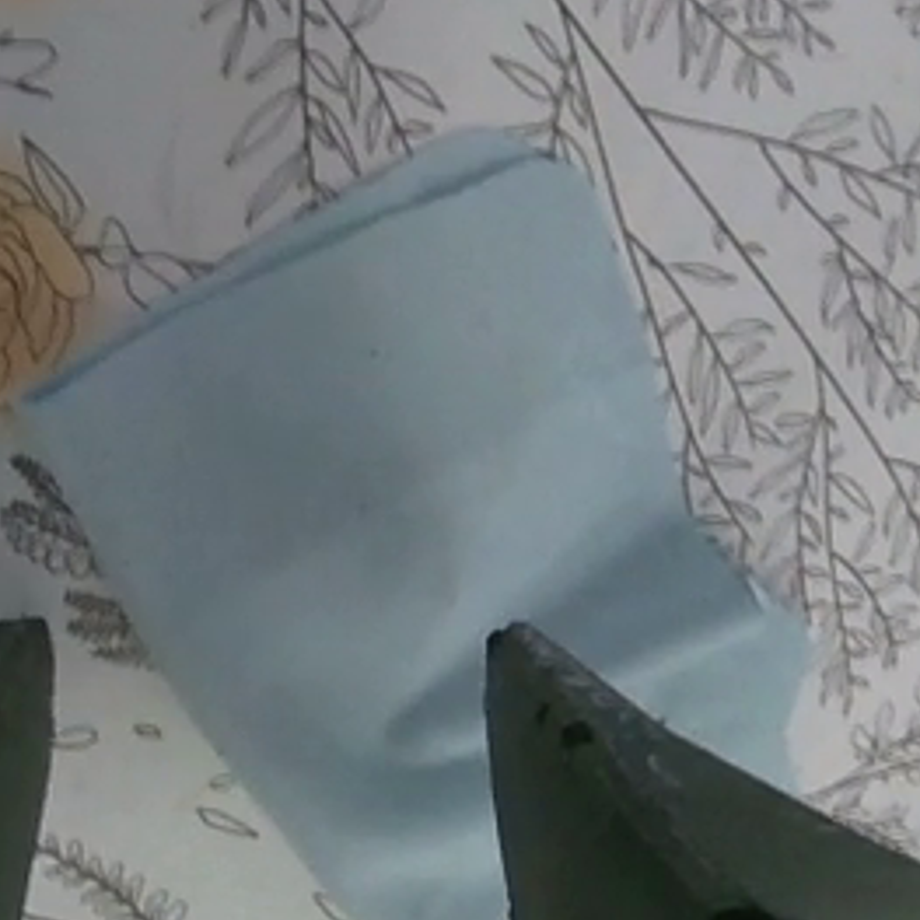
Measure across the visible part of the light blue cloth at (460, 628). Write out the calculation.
Real size ≈ 6.5 cm
Endpoints: (225, 755), (685, 509)
Apparent size = √((685 − 225)² + (755 − 509)²) = 522 px
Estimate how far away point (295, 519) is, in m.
0.152
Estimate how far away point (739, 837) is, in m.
0.086
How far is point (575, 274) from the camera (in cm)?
15.5
